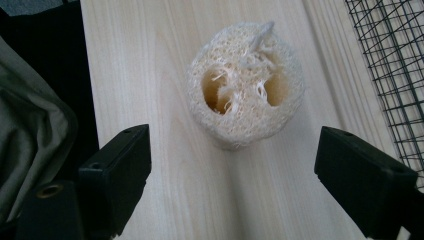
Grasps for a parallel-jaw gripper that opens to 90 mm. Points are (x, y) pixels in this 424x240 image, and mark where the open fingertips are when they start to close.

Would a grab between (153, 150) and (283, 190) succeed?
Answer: No

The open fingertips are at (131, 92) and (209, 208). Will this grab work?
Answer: No

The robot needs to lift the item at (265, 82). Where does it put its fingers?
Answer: [[175, 76], [308, 118]]

